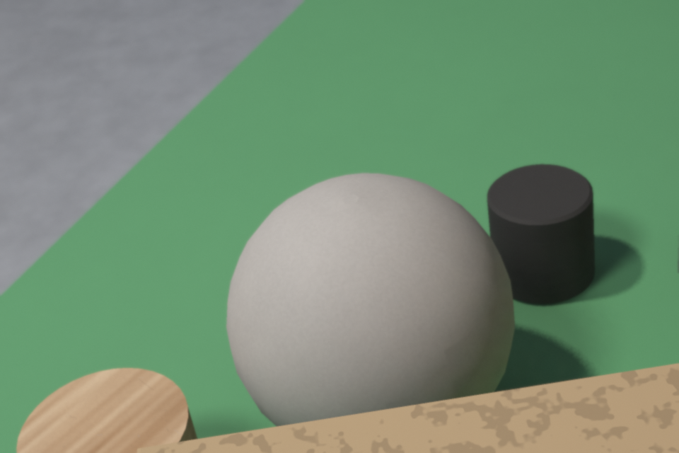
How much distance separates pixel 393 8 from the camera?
1.595 ft

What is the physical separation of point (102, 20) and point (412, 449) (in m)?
2.278

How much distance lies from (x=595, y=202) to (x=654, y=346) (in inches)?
2.58

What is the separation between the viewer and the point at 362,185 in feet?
0.868

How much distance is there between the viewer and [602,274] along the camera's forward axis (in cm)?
33.1

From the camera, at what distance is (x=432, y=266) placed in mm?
251

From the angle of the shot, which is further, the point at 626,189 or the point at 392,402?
the point at 626,189

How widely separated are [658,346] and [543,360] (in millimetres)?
29

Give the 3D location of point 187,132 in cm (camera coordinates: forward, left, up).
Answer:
(42.8, 5.5, 3.4)

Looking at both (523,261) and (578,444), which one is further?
(523,261)

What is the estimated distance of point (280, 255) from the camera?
0.257 metres

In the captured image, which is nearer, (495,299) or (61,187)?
(495,299)

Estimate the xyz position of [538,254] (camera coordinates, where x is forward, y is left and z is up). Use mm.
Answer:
(314, -52, -7)

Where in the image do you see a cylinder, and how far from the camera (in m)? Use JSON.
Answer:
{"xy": [544, 231], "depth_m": 0.310}

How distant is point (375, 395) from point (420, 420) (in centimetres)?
7.0

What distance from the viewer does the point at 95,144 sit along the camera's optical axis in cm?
196.5

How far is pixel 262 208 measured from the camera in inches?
15.04

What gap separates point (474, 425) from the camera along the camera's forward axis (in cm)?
17.7
